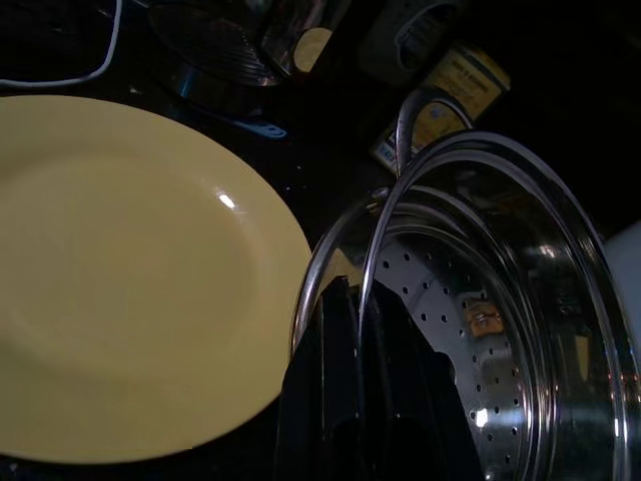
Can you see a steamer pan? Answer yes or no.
yes
